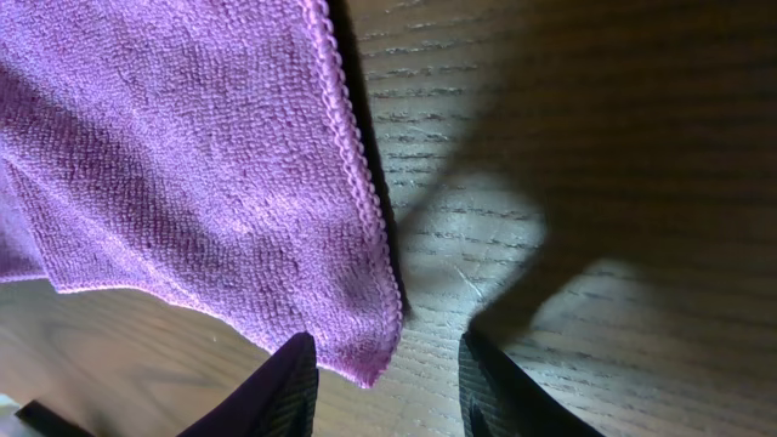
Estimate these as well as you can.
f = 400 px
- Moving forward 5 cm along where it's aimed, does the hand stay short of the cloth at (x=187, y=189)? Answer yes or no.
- no
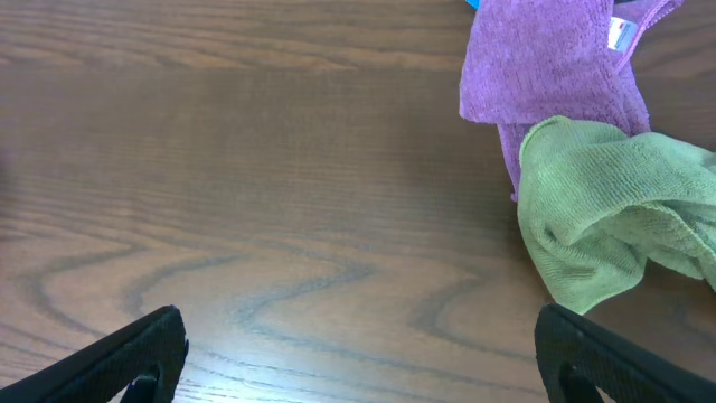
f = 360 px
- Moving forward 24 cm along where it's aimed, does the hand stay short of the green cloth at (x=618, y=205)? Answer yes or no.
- no
